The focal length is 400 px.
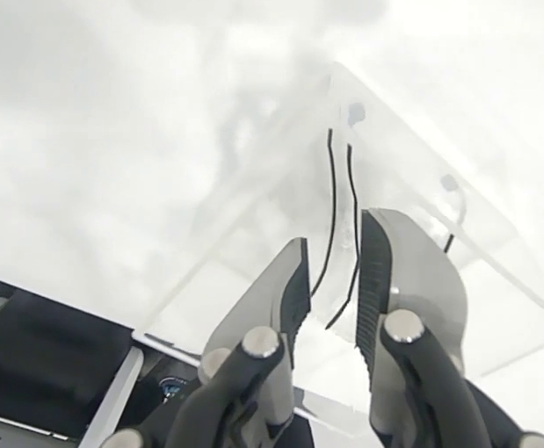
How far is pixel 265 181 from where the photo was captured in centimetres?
13.5

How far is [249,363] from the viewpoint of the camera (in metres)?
0.079

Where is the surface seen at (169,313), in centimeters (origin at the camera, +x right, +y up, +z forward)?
(-4.4, -4.1, 18.4)

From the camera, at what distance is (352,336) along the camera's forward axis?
6.71 inches

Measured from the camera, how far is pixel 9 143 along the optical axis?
14.6 centimetres

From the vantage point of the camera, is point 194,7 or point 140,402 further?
point 140,402

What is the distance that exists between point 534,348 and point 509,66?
0.419ft

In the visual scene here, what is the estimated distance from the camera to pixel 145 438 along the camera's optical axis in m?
0.074

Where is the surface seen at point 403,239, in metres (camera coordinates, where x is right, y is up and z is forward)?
(0.031, -0.004, 0.087)

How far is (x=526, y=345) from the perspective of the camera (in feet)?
0.518

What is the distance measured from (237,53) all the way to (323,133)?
0.033 m

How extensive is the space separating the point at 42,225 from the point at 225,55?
0.101 metres

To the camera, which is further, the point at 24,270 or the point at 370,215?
the point at 24,270

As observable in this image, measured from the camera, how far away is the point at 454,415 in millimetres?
60

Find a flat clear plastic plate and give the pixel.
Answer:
(502, 301)

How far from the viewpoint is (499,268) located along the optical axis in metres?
0.136

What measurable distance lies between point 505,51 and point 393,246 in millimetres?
63

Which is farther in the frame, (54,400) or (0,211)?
(54,400)
